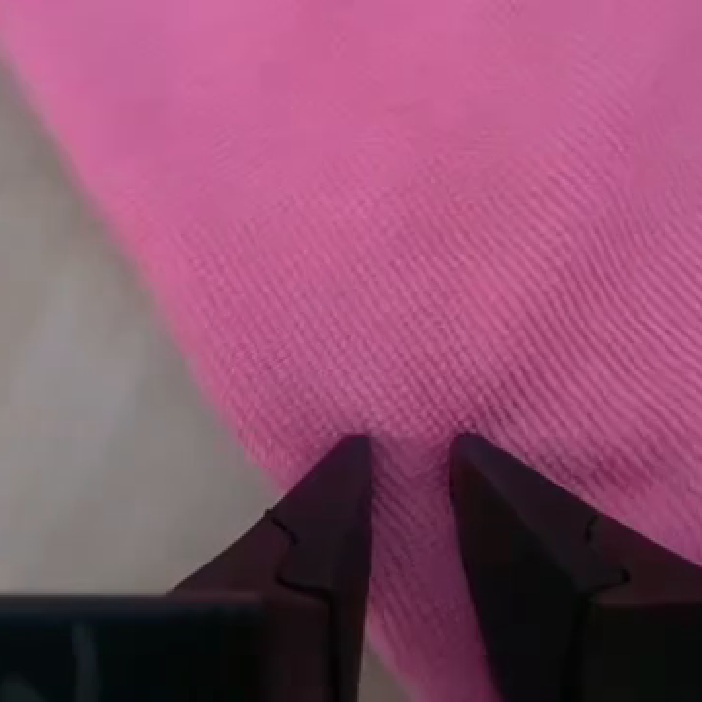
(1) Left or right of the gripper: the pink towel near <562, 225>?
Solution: right
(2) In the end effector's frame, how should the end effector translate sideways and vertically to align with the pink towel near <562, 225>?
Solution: right 0.026 m; up 0.039 m
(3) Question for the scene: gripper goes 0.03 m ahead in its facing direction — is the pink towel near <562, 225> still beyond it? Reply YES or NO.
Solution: NO
